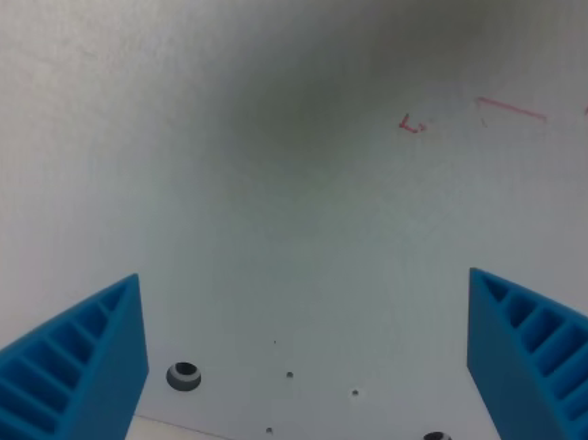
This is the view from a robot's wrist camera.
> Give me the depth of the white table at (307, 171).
31.9 cm
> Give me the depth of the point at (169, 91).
30.5 cm
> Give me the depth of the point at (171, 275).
33.5 cm
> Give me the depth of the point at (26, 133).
31.1 cm
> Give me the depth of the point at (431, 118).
31.1 cm
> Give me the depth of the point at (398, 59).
30.2 cm
